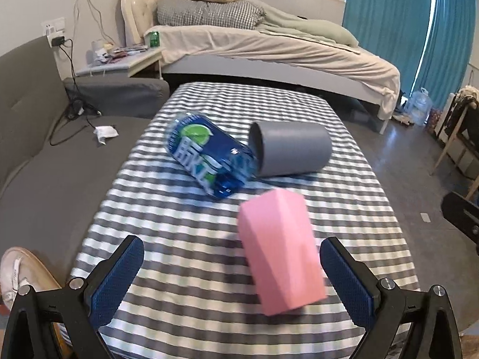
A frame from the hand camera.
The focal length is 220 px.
<question>To slide the grey cup at <291, 154> until it touches the blue bottle at <206, 157>, which way, left or right, must the grey cup at <291, 154> be pushed as seen in the image?</question>
<answer>Left</answer>
<question>Which one, the blue bottle at <206, 157> or the pink faceted cup at <281, 252>, is not the rightmost of the two?</question>
<answer>The blue bottle</answer>
<question>Once the picture is rotated 180 degrees, which would have the smaller top-origin y pixel value, the grey cup at <291, 154> or the pink faceted cup at <281, 252>?</question>
<answer>The pink faceted cup</answer>
